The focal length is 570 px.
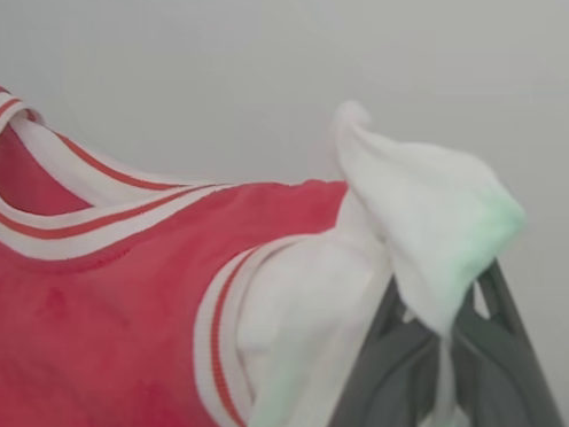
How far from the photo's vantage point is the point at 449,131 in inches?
17.96

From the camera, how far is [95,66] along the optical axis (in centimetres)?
57.5

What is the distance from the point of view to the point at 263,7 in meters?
0.47

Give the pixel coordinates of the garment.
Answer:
(0, 297)

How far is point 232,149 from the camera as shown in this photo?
56.5cm

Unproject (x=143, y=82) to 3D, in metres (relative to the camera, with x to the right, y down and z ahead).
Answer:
(-0.126, -0.122, 0.562)

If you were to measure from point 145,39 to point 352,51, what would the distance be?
192 millimetres

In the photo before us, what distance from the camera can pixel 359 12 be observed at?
432mm

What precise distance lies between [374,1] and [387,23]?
1.9cm

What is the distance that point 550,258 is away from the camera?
0.49 meters

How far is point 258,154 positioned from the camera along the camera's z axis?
0.56 metres

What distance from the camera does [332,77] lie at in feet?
1.56

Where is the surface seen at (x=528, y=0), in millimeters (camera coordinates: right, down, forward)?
(171, -152, 371)
